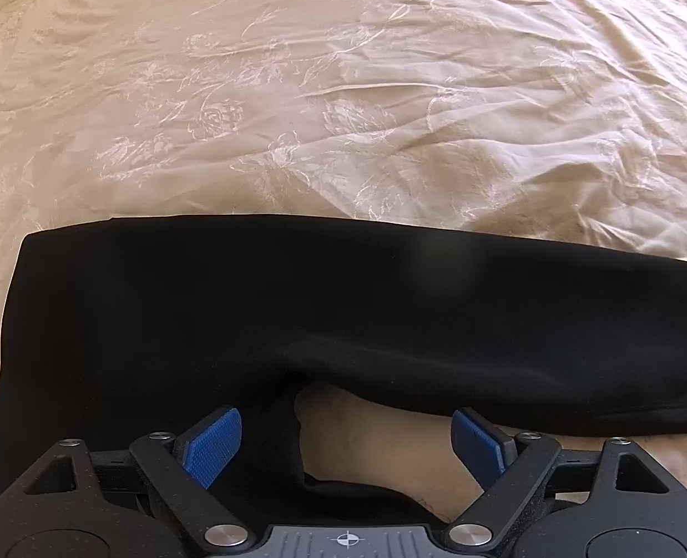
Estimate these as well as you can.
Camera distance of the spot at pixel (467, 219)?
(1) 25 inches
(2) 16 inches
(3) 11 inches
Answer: (3)
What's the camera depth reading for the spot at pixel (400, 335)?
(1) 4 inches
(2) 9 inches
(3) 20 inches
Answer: (2)
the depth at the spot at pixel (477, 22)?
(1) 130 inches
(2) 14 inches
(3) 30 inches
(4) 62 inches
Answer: (2)
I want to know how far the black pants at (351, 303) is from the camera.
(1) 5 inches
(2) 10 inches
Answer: (2)
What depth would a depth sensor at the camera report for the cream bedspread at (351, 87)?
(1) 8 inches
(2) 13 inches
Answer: (2)
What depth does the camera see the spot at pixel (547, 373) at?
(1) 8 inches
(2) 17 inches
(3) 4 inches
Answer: (1)
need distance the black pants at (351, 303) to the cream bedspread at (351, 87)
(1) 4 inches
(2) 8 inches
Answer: (2)
